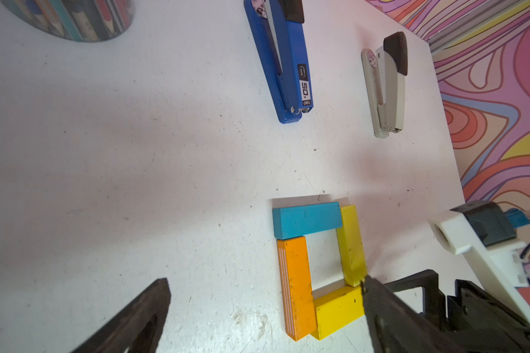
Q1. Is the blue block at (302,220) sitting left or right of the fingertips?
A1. The answer is right.

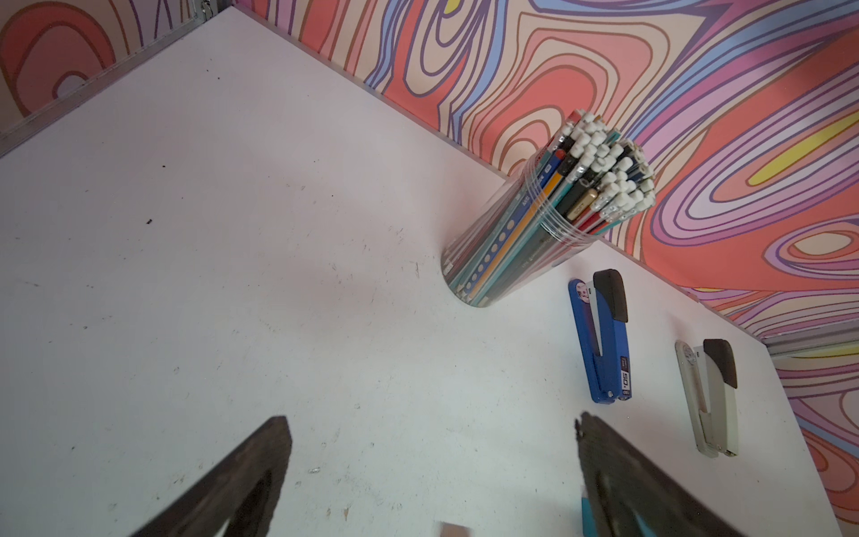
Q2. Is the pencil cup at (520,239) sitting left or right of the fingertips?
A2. The answer is right.

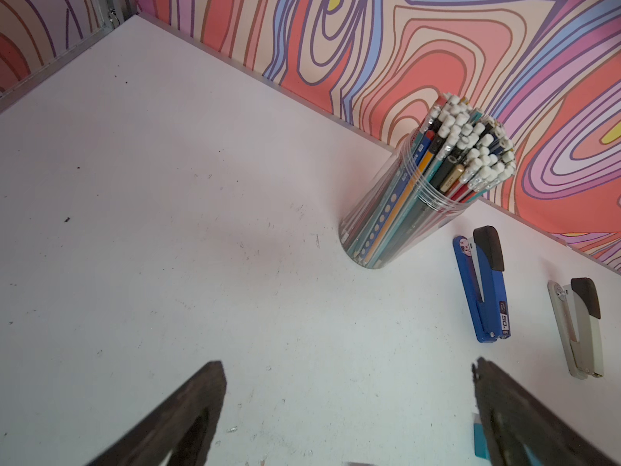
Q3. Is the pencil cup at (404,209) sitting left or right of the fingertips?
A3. The answer is right.

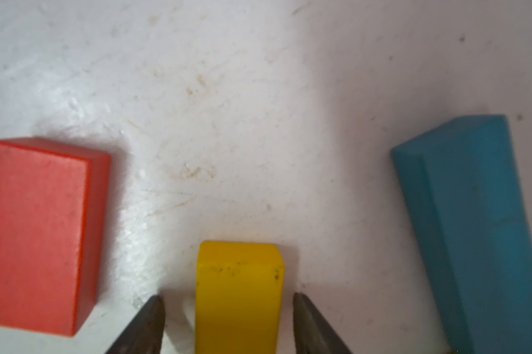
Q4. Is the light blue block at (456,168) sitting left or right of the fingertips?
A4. The answer is right.

